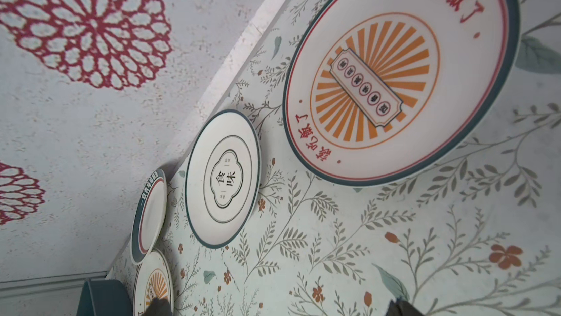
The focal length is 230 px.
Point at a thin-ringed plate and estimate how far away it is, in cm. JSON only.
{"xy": [403, 59], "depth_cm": 18.3}
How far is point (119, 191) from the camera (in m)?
0.503
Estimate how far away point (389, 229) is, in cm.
17.9
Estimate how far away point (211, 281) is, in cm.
32.6
